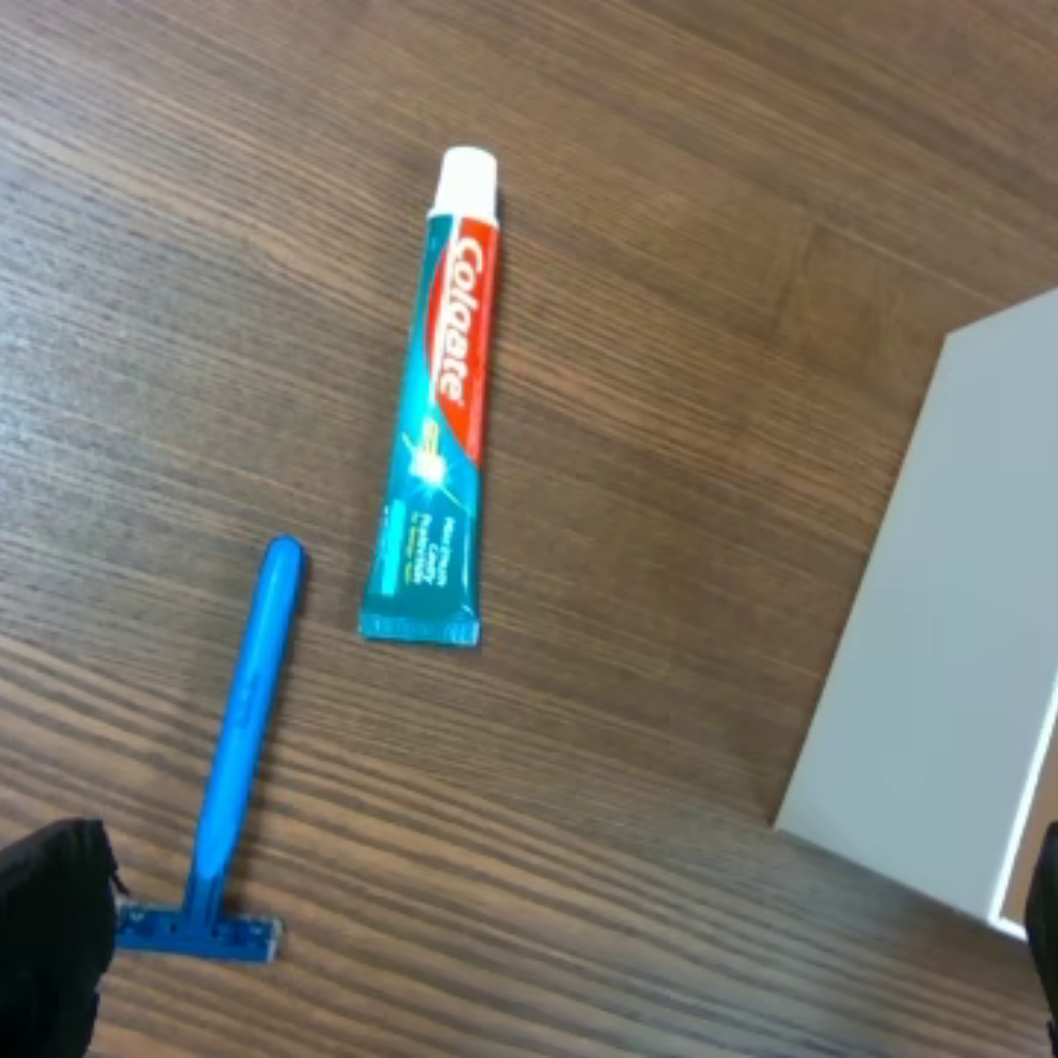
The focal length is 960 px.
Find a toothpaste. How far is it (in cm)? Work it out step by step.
Pixel: (421, 583)
Opposite edges: (418, 643), (440, 182)
Size in the image = √((440 − 418)² + (643 − 182)²) = 462 px
Actual size ≈ 13.4 cm
Distance = focal length × actual size ÷ size in the image = 960 × 13.4 ÷ 462 = 27.8 cm
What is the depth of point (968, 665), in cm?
24.9
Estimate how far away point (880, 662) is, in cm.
28.9
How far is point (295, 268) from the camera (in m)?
0.279
